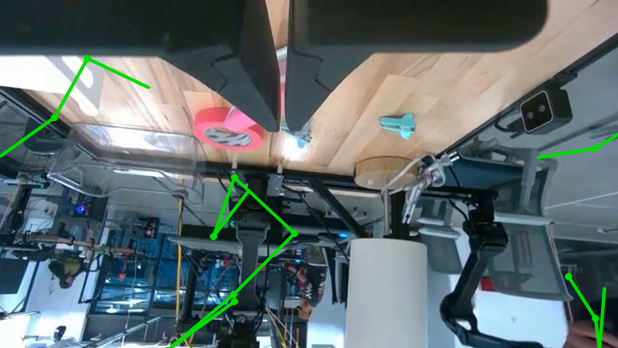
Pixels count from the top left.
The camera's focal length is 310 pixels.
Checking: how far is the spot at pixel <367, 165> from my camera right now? About 67.3 cm.
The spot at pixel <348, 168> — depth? It's roughly 74.1 cm from the lens.
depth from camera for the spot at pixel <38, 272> 449.6 cm from the camera.
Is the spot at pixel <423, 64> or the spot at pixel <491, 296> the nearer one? The spot at pixel <423, 64> is closest.
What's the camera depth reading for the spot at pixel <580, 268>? I'd estimate 490.0 cm.
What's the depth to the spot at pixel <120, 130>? Depth: 58.3 cm.
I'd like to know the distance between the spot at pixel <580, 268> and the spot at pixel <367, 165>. Best guess: 610.4 cm.
